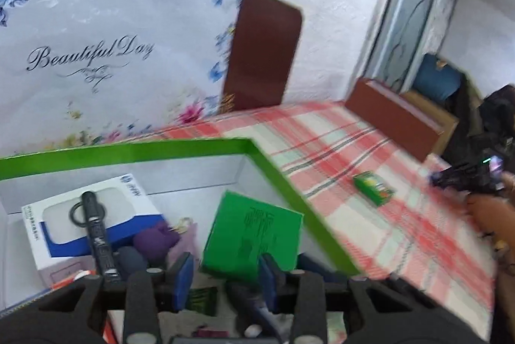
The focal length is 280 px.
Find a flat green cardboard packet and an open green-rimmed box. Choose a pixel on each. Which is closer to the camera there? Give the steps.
Flat green cardboard packet: at (250, 239), depth ≈ 16.5 cm
Open green-rimmed box: at (118, 151), depth ≈ 24.8 cm
Compare the depths: 16.5 < 24.8
Closer: flat green cardboard packet
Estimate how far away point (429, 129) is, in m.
0.574
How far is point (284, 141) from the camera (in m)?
0.482
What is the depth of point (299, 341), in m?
0.061
